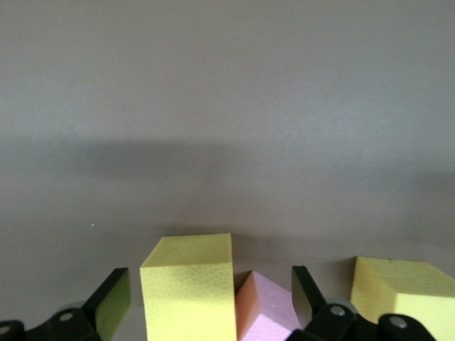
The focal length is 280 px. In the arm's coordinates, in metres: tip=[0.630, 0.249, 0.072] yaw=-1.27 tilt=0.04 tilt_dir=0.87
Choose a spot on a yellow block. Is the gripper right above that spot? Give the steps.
Yellow block: at (187, 276)
Going straight down, the gripper lands at: (213, 257)
Offset right in the picture ≈ -0.017 m
Offset up in the picture ≈ -0.010 m
Picture right, in the arm's axes = (cos(yaw), sin(yaw)) = (cos(-1.27), sin(-1.27)) = (0.296, -0.955)
Picture up, in the arm's axes = (-sin(yaw), cos(yaw)) = (0.955, 0.296)
Move = offset right · picture right + offset up · picture up = -0.017 · (0.296, -0.955) + (-0.010) · (0.955, 0.296) = (-0.015, 0.013) m
Goal = tip + move = (0.630, 0.249) + (-0.015, 0.013) = (0.615, 0.262) m
Distance to move = √((-0.015)² + 0.013²) = 0.01985 m
Lined up (within 0.02 m)? 0.01985 < 0.02, so yes
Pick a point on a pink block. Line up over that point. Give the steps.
Pink block: at (264, 309)
Going straight down, the gripper lands at: (213, 257)
Offset right in the picture ≈ 0.035 m
Offset up in the picture ≈ -0.040 m
Picture right, in the arm's axes = (cos(yaw), sin(yaw)) = (cos(-1.27), sin(-1.27)) = (0.296, -0.955)
Picture up, in the arm's axes = (-sin(yaw), cos(yaw)) = (0.955, 0.296)
Move = offset right · picture right + offset up · picture up = 0.035 · (0.296, -0.955) + (-0.040) · (0.955, 0.296) = (-0.028, -0.045) m
Goal = tip + move = (0.630, 0.249) + (-0.028, -0.045) = (0.602, 0.204) m
Distance to move = √((-0.028)² + (-0.045)²) = 0.053 m
Lined up to begin with (within 0.02 m)? 0.053 ≥ 0.02, so no
